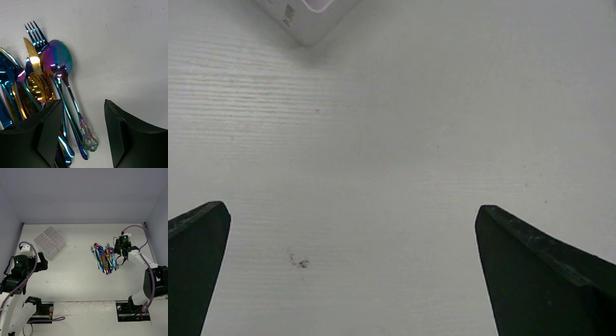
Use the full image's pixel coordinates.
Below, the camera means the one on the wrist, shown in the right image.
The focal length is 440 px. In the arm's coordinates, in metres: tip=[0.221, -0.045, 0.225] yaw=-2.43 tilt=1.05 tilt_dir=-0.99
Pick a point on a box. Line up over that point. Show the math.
Box: pixel (305, 13)
Going straight down, the gripper lands at: (302, 222)
Error right in the image ≈ -0.008 m
Error up in the image ≈ 0.150 m
Image right, in the arm's axes = (cos(yaw), sin(yaw)) = (cos(-2.43), sin(-2.43)) = (-0.757, -0.653)
Image up, in the arm's axes = (-sin(yaw), cos(yaw)) = (0.653, -0.757)
Move = error right * image right + error up * image up = -0.008 * (-0.757, -0.653) + 0.150 * (0.653, -0.757) = (0.104, -0.108) m
New position = tip + move = (0.221, -0.045) + (0.104, -0.108) = (0.325, -0.153) m
Length of the move = sqrt(0.104^2 + (-0.108)^2) = 0.150 m
Lined up to begin with (within 0.02 m)? 0.150 >= 0.02, so no
